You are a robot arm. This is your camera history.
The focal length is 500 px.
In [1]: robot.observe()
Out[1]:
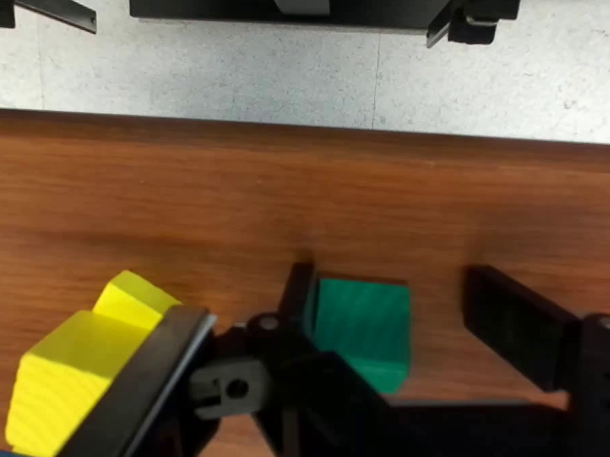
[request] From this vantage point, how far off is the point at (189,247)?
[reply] Around 16.6 centimetres.
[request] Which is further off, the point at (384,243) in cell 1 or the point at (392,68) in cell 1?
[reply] The point at (392,68) in cell 1 is the more distant one.
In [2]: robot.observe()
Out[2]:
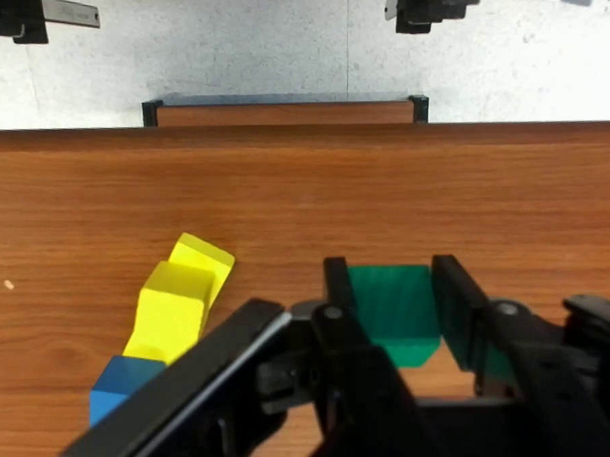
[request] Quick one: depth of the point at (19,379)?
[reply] Estimated at 29.1 centimetres.
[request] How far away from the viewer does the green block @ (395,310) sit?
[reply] That's 16.8 centimetres.
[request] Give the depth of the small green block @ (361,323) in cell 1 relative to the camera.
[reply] About 15.1 centimetres from the camera.
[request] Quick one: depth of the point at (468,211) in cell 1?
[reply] 15.4 centimetres from the camera.
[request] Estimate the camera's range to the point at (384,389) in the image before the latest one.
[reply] Somewhere near 14.7 centimetres.
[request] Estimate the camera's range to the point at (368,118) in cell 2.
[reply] Estimated at 89.6 centimetres.
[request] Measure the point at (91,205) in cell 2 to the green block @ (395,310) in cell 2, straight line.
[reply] Best guess: 16.7 centimetres.
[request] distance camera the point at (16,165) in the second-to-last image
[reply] The point at (16,165) in the second-to-last image sits about 16.7 centimetres away.
